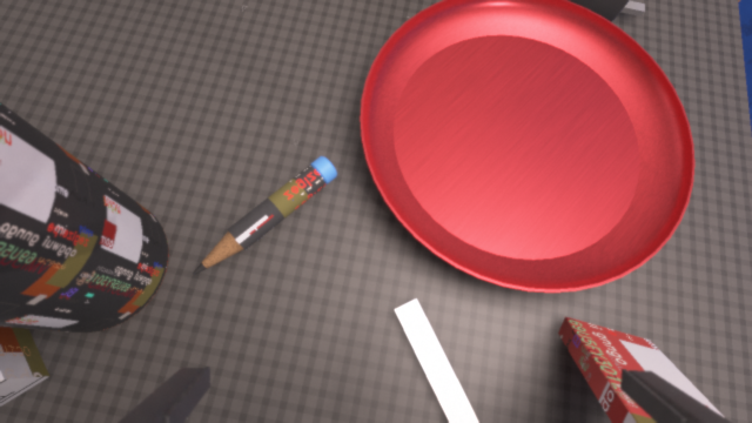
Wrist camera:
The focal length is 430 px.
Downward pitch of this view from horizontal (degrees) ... 71
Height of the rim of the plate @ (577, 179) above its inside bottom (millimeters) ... 16
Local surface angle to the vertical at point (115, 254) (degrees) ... 0
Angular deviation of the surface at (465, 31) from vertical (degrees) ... 67
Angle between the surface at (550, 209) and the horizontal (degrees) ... 0
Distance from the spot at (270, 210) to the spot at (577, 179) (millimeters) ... 166
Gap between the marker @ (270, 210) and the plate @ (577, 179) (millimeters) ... 18
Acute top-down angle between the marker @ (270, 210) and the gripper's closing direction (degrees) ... 43
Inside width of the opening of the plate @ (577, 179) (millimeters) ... 177
